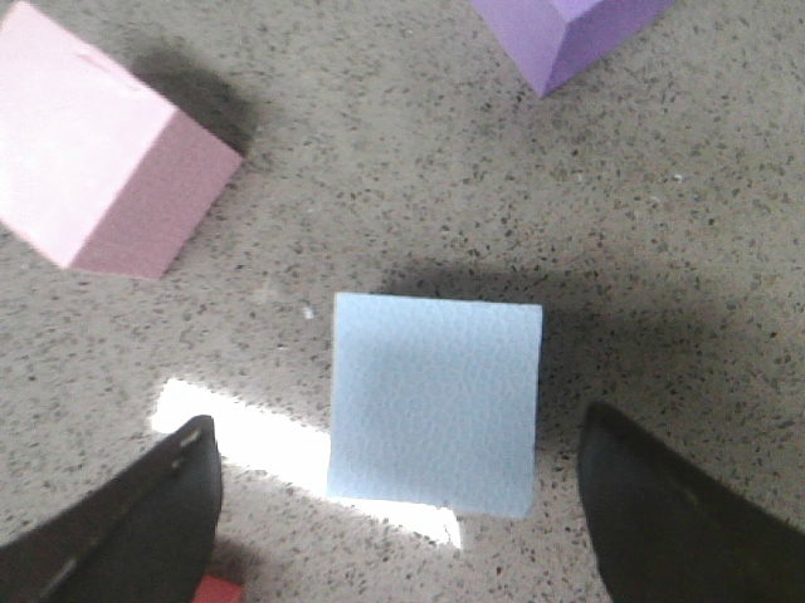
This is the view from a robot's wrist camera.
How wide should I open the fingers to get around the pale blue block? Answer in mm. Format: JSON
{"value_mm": 55}
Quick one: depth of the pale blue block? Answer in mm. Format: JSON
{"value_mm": 169}
